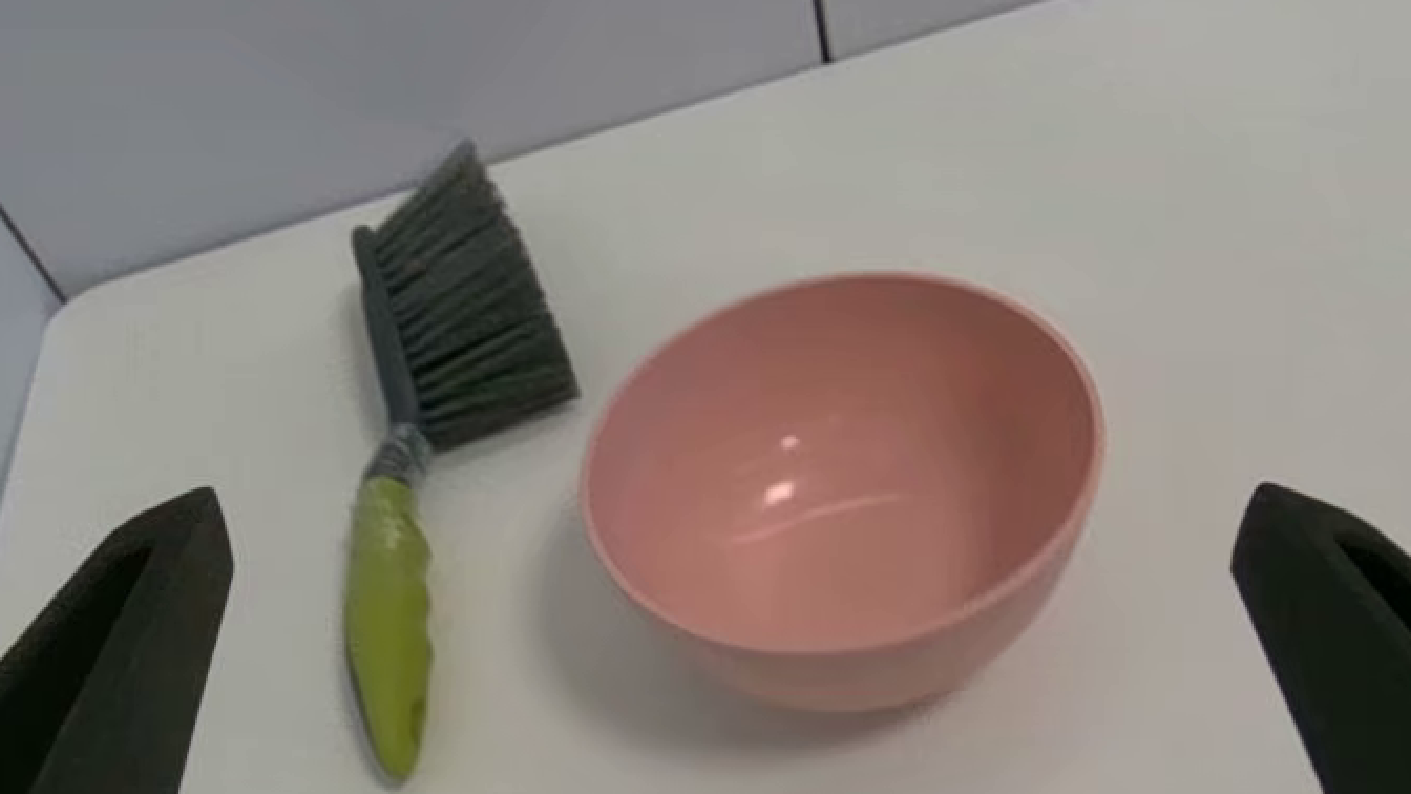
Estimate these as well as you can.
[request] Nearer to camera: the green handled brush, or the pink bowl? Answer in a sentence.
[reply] The pink bowl is the nearer one.
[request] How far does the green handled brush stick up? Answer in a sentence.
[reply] Its top is 5.2 centimeters up.
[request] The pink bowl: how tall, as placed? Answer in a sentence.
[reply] I'd say 7.2 centimeters.
